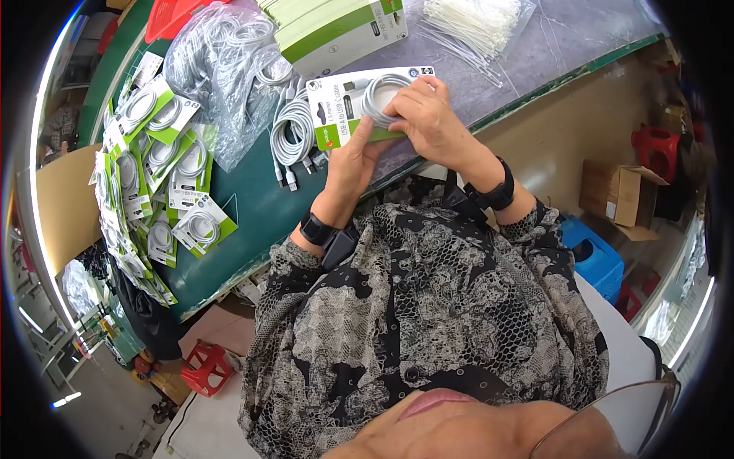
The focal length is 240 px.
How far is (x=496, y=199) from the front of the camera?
267 millimetres

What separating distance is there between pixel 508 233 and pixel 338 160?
10.46 inches

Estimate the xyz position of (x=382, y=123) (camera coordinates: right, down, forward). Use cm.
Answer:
(2.3, -13.1, 28.5)

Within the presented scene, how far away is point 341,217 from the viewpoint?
34.2cm

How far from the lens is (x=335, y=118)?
11.24 inches

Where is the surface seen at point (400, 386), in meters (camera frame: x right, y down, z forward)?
(0.028, 0.130, 0.154)

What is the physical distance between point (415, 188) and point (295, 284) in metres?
0.27

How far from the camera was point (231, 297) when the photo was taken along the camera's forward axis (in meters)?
0.96

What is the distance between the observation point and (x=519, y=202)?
0.861 feet

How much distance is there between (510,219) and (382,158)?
21.3cm

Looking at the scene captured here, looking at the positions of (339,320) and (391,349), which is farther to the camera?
(339,320)

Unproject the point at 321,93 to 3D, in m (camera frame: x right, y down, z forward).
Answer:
(-0.057, -0.172, 0.271)

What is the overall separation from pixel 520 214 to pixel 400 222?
0.17 meters

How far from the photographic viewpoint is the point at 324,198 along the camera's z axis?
316 mm

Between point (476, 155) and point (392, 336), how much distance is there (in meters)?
0.21

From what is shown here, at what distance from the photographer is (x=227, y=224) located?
420mm

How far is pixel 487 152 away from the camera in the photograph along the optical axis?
0.25 m

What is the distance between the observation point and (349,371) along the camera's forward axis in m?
0.17

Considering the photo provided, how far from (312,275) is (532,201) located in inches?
13.55
